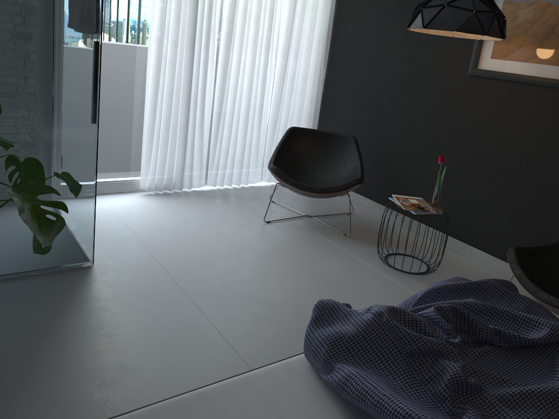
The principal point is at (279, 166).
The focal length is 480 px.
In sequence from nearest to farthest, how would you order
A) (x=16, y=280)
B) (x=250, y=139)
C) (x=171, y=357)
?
(x=171, y=357) < (x=16, y=280) < (x=250, y=139)

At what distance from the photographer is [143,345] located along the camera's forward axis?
217 centimetres

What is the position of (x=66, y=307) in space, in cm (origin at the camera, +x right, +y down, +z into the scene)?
(-105, 70, 237)

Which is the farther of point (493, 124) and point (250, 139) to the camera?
point (250, 139)

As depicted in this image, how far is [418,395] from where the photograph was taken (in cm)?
126

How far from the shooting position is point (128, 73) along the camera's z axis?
3.87 m

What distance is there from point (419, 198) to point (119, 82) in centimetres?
247

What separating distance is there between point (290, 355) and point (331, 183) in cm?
197

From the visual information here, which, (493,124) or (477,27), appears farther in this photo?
(493,124)

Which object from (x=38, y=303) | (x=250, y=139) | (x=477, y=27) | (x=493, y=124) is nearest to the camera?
(x=38, y=303)

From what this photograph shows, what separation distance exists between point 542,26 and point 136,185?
10.7 ft

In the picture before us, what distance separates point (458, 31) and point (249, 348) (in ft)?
6.67

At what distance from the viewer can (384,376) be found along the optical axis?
1.32m

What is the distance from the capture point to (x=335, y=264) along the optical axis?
323 cm

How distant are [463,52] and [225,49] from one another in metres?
1.93

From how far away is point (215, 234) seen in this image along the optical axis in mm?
3459

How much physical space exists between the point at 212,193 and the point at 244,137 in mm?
611

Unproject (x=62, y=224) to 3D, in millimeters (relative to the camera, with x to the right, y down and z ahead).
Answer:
(-748, 200, 1662)

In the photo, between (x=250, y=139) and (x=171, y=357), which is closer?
(x=171, y=357)

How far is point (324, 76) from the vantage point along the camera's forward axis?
4856 millimetres

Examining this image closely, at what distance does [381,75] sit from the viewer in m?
4.26

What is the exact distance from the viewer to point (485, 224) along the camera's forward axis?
351 cm

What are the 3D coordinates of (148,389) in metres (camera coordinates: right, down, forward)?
(-0.52, 0.88, 1.91)
